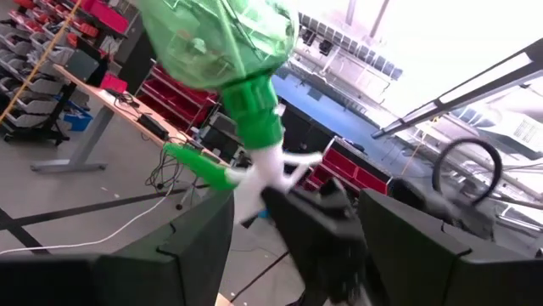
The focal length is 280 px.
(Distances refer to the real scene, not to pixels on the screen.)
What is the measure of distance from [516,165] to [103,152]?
5327mm

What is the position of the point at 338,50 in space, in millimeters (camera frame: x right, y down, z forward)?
(1047, -1705, 4457)

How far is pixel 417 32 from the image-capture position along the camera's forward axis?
126.42 inches

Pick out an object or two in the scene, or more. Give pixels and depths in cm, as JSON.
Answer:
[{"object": "sprayer", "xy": [222, 37], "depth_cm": 14.7}]

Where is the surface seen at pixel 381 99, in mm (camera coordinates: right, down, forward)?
(1717, -899, 4370)

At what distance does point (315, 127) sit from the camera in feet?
15.294

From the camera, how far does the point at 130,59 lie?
4805mm

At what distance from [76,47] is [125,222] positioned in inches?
56.02

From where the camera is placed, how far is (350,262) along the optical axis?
0.183 meters

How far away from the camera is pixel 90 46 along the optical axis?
82.41 inches

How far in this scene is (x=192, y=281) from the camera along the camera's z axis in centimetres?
6.7

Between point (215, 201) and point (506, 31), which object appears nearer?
point (215, 201)

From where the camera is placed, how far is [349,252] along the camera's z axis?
185mm

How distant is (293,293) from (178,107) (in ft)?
10.748

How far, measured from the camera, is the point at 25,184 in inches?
75.59

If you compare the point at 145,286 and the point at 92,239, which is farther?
the point at 92,239

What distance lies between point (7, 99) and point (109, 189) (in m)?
1.052

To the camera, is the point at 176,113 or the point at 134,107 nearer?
the point at 134,107
